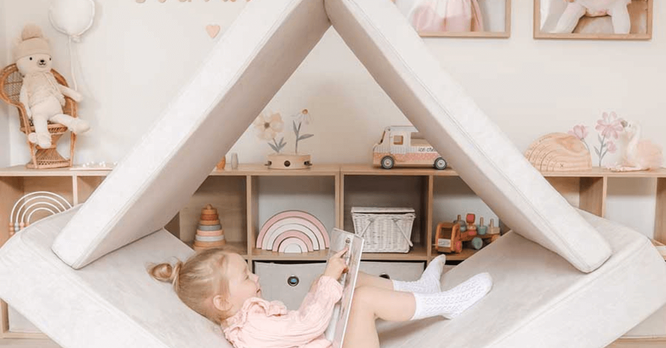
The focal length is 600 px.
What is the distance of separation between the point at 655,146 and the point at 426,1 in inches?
46.8

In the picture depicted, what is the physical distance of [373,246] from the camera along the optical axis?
102 inches

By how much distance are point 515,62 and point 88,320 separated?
7.62 feet

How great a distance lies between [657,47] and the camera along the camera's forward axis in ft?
9.21

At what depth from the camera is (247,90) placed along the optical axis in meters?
1.24

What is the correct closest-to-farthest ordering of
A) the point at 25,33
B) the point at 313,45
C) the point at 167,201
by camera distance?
1. the point at 167,201
2. the point at 313,45
3. the point at 25,33

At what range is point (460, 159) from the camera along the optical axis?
1235mm

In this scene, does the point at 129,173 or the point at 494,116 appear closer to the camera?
the point at 129,173

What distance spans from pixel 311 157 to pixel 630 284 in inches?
74.9

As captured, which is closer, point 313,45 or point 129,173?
point 129,173

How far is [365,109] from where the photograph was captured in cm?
283

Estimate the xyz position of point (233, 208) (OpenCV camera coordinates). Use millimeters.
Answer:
(-477, 167, 2902)

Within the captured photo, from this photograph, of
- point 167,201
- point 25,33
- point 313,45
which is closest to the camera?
point 167,201

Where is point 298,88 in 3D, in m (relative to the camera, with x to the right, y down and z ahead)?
(-0.16, -0.40, 2.82)

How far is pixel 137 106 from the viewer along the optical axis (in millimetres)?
2838

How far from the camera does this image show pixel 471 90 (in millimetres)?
2812

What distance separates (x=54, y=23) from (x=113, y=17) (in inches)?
10.3

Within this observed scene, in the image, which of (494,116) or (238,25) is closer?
(238,25)

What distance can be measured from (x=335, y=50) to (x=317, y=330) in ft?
5.73

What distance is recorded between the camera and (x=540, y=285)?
1187mm

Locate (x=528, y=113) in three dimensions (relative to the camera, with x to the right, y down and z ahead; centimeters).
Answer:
(92, -28, 283)

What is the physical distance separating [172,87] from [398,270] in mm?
1338

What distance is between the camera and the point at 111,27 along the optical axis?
281cm
